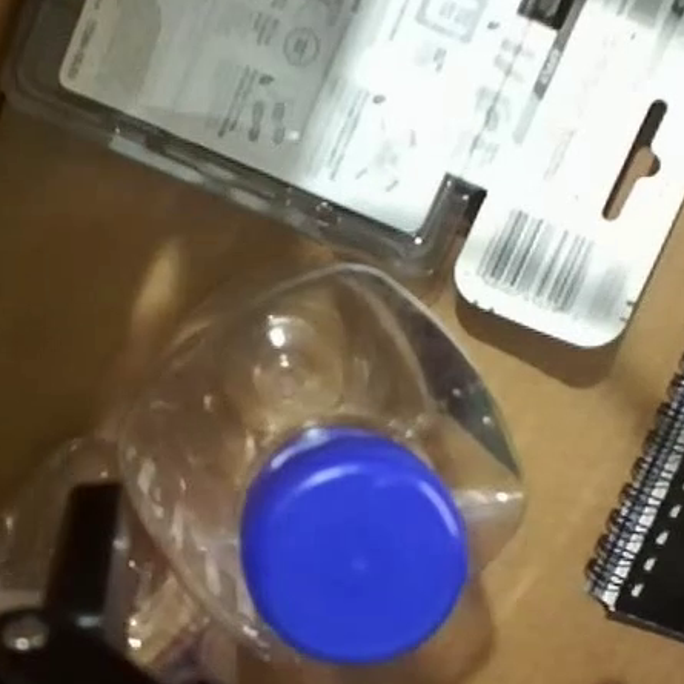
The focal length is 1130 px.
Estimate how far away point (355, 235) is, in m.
0.303
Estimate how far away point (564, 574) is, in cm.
33.5
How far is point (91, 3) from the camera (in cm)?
28.9
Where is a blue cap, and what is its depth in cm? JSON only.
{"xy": [354, 534], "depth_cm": 15.4}
